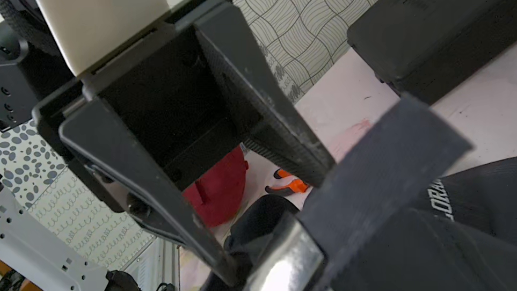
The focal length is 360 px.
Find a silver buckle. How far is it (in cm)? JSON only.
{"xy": [286, 282], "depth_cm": 8.0}
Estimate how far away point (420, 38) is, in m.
0.46
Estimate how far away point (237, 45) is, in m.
0.14
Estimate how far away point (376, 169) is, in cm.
6.9
